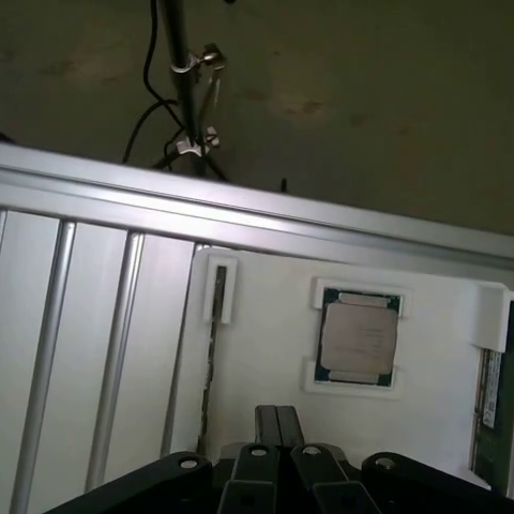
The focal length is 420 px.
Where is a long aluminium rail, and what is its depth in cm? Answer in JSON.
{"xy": [225, 203], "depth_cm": 25.3}
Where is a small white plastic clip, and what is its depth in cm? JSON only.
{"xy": [490, 316], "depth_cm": 24.4}
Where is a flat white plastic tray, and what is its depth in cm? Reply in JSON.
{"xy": [257, 364], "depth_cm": 24.4}
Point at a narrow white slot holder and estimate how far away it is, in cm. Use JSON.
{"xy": [218, 291], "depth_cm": 22.2}
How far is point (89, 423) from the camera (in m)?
0.244
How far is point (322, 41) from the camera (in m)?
1.161
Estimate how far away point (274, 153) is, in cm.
112.2
